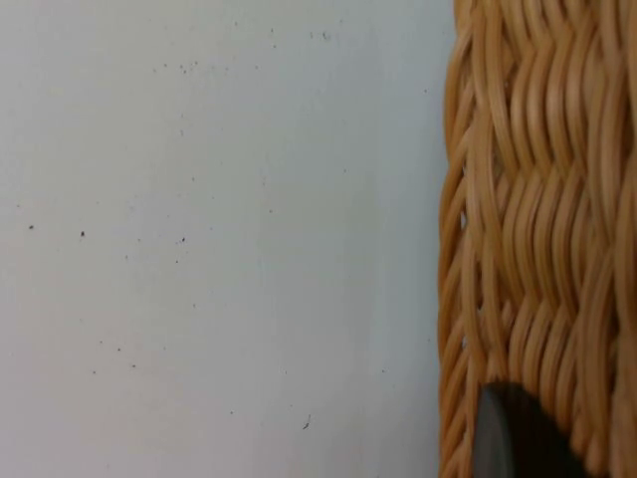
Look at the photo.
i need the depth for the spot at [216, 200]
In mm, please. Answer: Approximately 211 mm
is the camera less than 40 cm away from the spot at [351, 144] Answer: Yes
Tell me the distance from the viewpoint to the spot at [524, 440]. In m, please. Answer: Approximately 0.091 m
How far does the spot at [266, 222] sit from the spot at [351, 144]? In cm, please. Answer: Approximately 4.9 cm
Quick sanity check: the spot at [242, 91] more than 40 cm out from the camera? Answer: No
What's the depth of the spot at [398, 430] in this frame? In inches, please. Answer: Approximately 10.5 in
